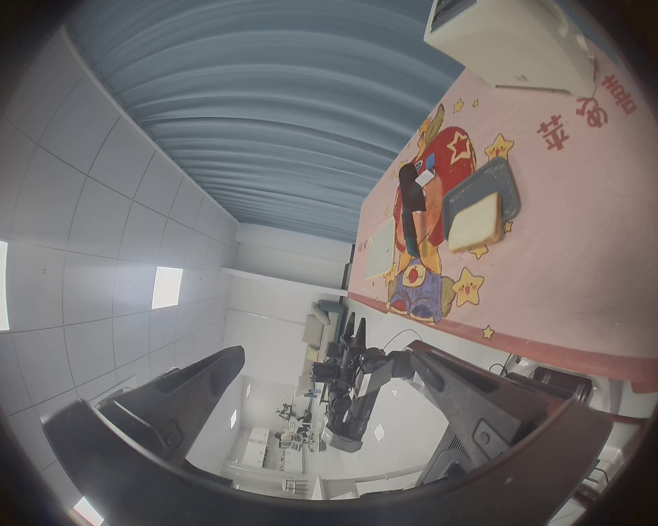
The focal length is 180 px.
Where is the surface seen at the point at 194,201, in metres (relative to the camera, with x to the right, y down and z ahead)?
(-2.009, -0.895, 2.184)

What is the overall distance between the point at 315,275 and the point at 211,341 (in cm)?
301.7

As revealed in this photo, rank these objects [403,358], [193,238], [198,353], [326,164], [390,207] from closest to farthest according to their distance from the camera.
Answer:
[403,358], [390,207], [326,164], [193,238], [198,353]

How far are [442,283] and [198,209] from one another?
124.58 inches

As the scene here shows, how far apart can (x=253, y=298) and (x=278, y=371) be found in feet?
7.032

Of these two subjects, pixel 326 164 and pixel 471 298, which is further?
pixel 326 164

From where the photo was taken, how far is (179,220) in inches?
78.01

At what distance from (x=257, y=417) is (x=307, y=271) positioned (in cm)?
518.0

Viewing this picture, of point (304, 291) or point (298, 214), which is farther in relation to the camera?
point (304, 291)

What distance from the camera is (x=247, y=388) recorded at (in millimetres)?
4470

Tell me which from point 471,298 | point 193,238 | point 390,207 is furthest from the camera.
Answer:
point 193,238

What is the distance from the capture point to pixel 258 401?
4489 millimetres

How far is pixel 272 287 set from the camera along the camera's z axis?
4.332 meters

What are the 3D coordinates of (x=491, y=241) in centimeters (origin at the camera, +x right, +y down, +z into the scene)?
(22.0, -2.8, 19.0)

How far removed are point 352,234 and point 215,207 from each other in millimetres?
2628

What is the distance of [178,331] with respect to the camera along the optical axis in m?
2.272

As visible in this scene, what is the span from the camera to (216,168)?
1690 millimetres

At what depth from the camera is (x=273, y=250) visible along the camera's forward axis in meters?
4.221

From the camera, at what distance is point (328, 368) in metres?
0.439

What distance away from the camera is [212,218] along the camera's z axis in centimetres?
283.1

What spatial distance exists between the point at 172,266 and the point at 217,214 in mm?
1361

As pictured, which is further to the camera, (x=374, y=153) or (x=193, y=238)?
(x=193, y=238)

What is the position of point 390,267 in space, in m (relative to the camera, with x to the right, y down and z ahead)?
(0.193, 0.019, 0.553)
